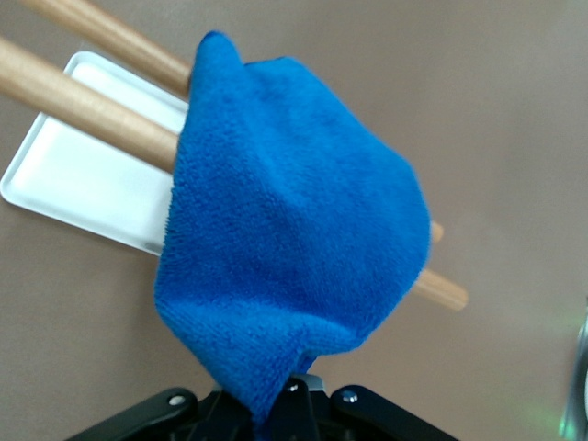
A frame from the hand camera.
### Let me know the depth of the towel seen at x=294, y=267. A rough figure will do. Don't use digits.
thirteen centimetres

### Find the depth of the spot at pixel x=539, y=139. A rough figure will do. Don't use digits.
forty-seven centimetres

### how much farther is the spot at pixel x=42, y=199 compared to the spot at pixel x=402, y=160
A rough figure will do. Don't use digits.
five centimetres

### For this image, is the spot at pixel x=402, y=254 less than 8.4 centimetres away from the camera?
no

